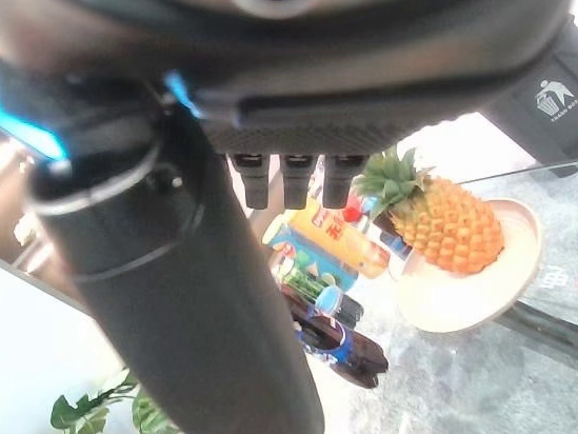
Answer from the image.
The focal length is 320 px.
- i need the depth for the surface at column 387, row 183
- ~37.2 cm.
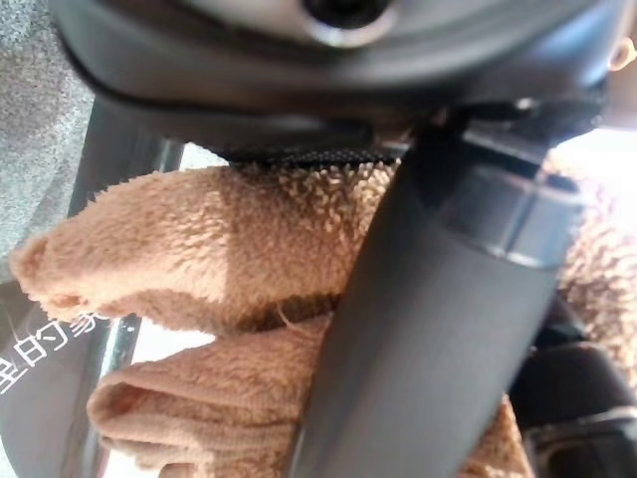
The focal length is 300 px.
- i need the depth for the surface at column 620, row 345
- ~7.2 cm.
